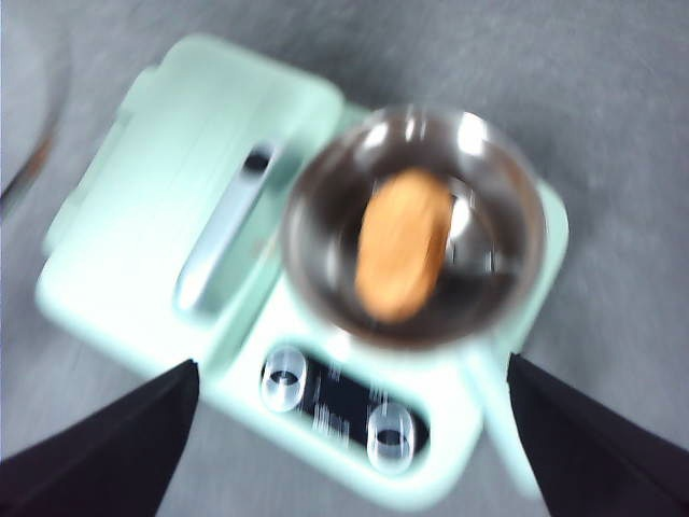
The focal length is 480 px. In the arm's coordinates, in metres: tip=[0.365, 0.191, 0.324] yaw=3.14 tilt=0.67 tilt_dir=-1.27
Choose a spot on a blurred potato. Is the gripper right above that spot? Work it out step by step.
Blurred potato: pixel (402, 243)
Where the gripper would land: (425, 385)
Offset right in the image ~ -0.005 m
Offset up in the image ~ 0.078 m
Image right, in the arm's axes = (cos(yaw), sin(yaw)) = (cos(3.14), sin(3.14)) = (-1.000, 0.002)
Image up, in the arm's axes = (-sin(yaw), cos(yaw)) = (-0.002, -1.000)
Move = offset right * image right + offset up * image up = -0.005 * (-1.000, 0.002) + 0.078 * (-0.002, -1.000) = (0.005, -0.078) m
Target = tip + move = (0.365, 0.191) + (0.005, -0.078) = (0.370, 0.113) m
Distance to move = sqrt(0.005**2 + (-0.078)**2) = 0.078 m
Lined up (within 0.02 m)? 0.078 >= 0.02, so no
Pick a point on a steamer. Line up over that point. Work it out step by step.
Steamer: pixel (323, 232)
Where the gripper would land: (425, 385)
Offset right in the image ~ -0.051 m
Offset up in the image ~ 0.088 m
Image right, in the arm's axes = (cos(yaw), sin(yaw)) = (cos(3.14), sin(3.14)) = (-1.000, 0.002)
Image up, in the arm's axes = (-sin(yaw), cos(yaw)) = (-0.002, -1.000)
Move = offset right * image right + offset up * image up = -0.051 * (-1.000, 0.002) + 0.088 * (-0.002, -1.000) = (0.051, -0.088) m
Target = tip + move = (0.365, 0.191) + (0.051, -0.088) = (0.416, 0.103) m
Distance to move = sqrt(0.051**2 + (-0.088)**2) = 0.102 m
Lined up already (within 0.02 m)? 0.102 >= 0.02, so no
